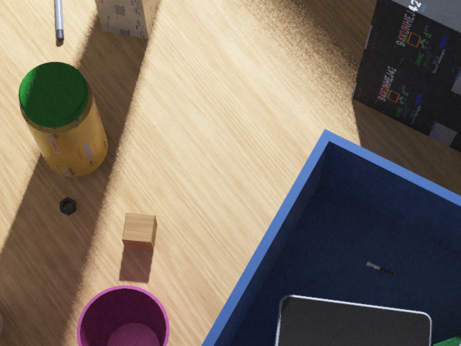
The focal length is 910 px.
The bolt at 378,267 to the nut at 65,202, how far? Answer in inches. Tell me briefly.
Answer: Around 13.3 inches.
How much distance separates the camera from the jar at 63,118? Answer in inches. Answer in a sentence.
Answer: The camera is 33.8 inches from the jar at 63,118.
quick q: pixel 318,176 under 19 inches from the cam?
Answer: no
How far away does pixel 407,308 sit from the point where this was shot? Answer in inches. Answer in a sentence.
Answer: I'd say 36.6 inches.
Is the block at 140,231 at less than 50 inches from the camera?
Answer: yes
